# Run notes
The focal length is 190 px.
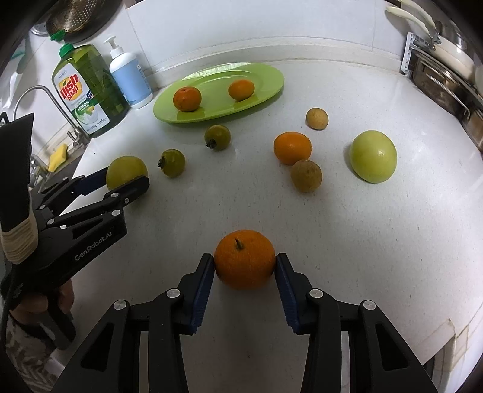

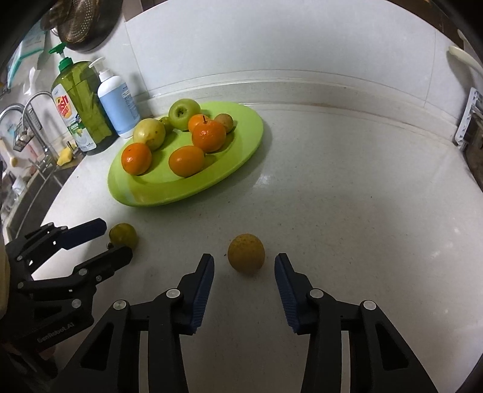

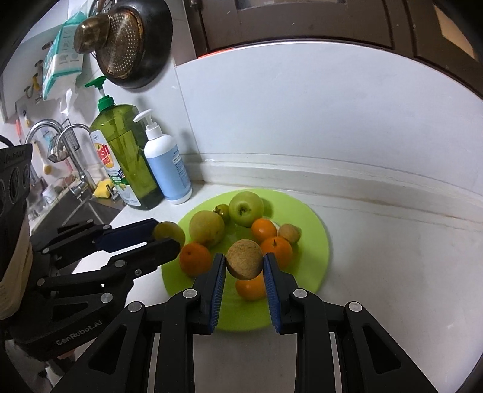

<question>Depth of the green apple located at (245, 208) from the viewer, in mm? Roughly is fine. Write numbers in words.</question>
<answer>two hundred forty-eight millimetres</answer>
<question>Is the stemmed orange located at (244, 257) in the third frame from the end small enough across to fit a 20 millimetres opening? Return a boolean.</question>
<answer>false</answer>
